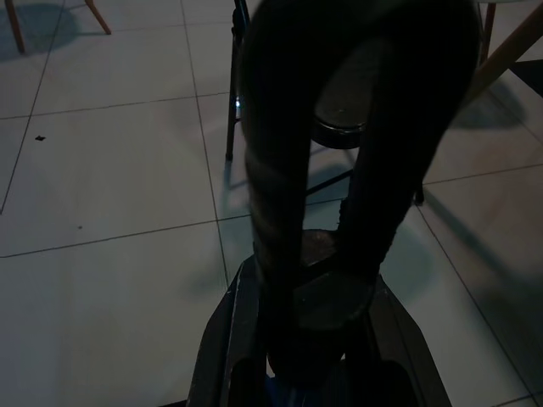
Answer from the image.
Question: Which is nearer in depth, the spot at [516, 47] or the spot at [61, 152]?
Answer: the spot at [516, 47]

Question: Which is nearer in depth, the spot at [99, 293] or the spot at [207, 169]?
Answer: the spot at [99, 293]

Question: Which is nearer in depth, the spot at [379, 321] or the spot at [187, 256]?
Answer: the spot at [379, 321]

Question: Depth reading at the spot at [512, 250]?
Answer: 0.880 m

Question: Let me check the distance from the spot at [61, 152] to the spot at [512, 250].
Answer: 1.285 m

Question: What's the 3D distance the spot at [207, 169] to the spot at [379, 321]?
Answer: 0.972 m

